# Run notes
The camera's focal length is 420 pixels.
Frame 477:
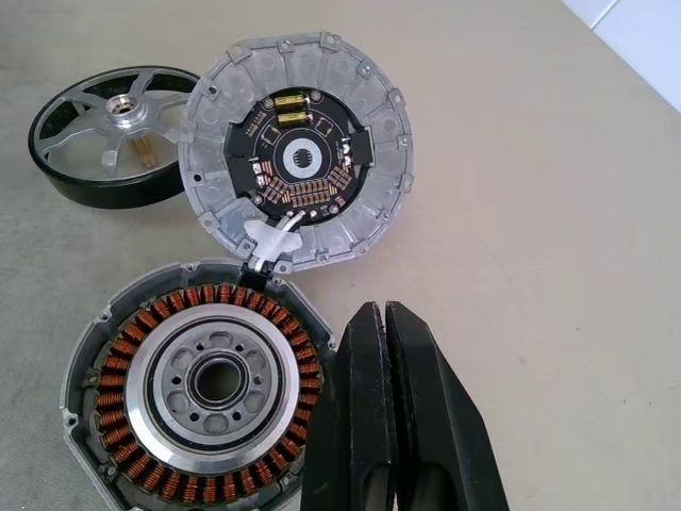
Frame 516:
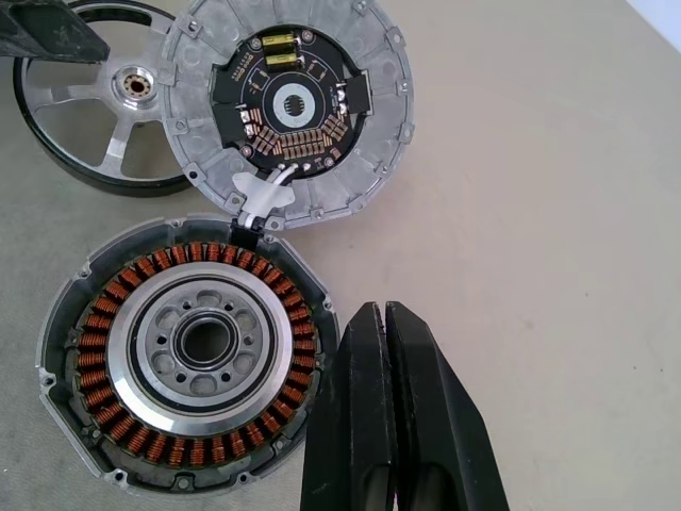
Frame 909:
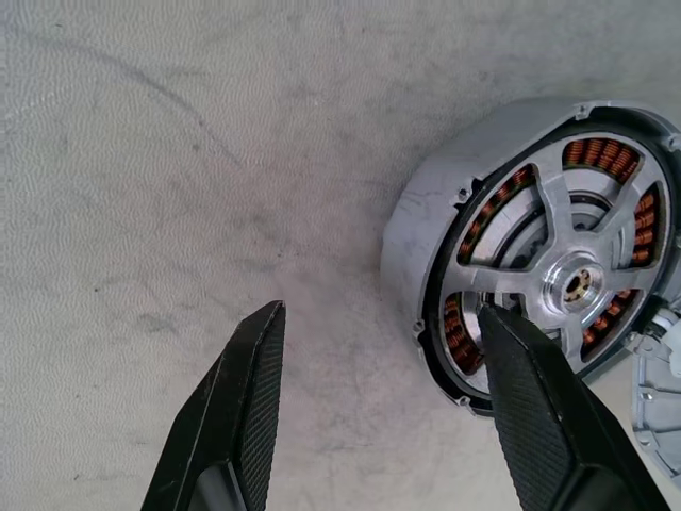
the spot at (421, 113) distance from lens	11.8 centimeters
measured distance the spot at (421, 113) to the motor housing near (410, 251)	4.0 centimeters
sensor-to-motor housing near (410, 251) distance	10.9 centimeters
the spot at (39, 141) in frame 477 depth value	18.1 centimeters
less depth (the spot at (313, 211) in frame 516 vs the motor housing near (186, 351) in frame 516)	the motor housing near (186, 351) in frame 516
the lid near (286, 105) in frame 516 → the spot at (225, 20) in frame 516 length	3.4 centimeters
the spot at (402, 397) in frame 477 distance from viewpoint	7.0 centimeters
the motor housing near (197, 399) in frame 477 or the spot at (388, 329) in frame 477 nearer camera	the spot at (388, 329) in frame 477
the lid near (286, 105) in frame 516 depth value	15.6 centimeters
